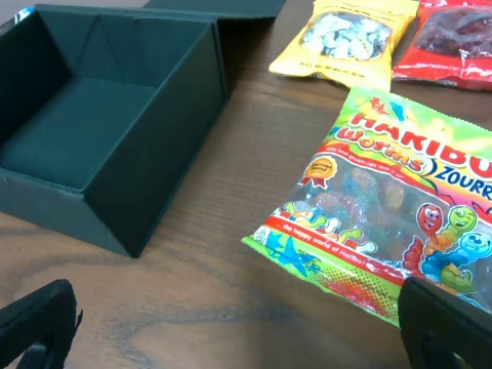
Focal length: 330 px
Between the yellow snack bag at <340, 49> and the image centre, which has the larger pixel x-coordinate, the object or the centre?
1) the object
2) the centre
1) the object
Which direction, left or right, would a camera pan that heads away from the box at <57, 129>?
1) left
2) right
2) right
